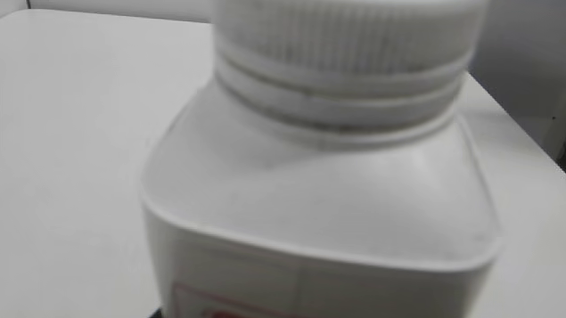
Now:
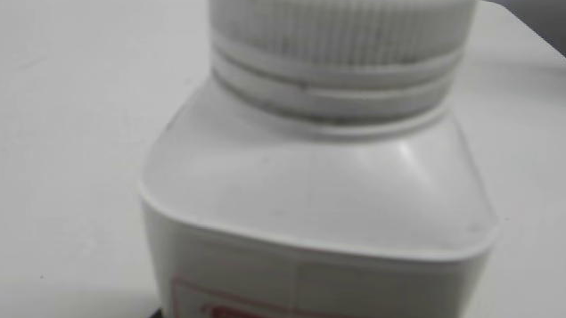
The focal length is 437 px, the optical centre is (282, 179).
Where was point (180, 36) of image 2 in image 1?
[148, 94]
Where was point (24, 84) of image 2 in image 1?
out of view
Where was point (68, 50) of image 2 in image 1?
[39, 112]
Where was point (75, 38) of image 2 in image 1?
[46, 99]
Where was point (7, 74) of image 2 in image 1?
out of view
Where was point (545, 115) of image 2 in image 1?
[482, 166]
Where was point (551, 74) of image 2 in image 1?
[488, 123]
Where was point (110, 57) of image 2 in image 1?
[81, 119]
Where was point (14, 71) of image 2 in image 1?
out of view
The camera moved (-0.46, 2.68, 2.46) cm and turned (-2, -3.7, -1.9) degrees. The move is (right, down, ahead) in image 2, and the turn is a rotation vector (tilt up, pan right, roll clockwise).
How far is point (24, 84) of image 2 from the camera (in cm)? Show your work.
In image 1: out of view, so can't triangulate
Depth ~ 28.8 cm
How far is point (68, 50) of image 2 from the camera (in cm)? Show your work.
In image 1: (39, 112)
Lens distortion: small
Without the rotation = (39, 112) rotated by (2, 3.7, 1.9) degrees = (76, 91)
Shift in y = 91 - 50 = 41 px
Pixels from centre = 91 - 179 = -88 px
Depth = (focal length * move down - pixels from centre * move ahead) / shift = (437 * 2.68 - (-88) * 2.46) / 41 = (1171.16 - (-216.48)) / 41 = 1387.64 / 41 = 33.8 cm
